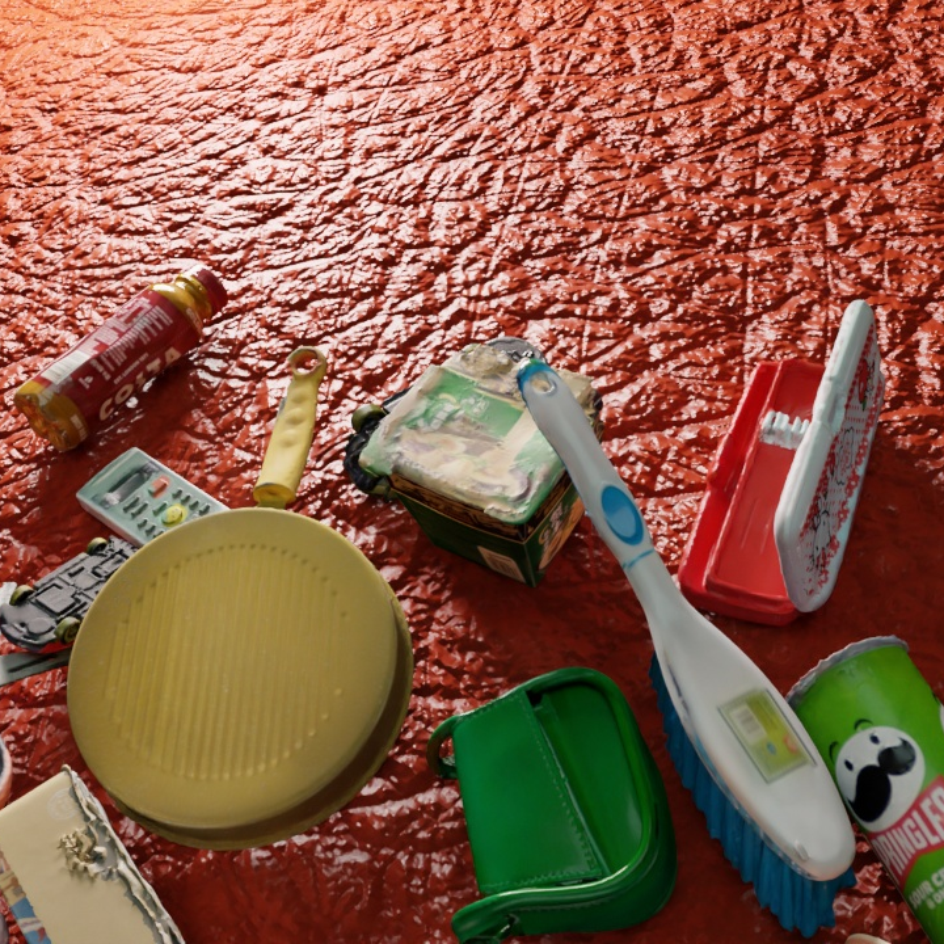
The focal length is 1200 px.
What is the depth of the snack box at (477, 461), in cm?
73.9
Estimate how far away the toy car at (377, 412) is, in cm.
82.1
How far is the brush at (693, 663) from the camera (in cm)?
62.2
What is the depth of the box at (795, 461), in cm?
72.6
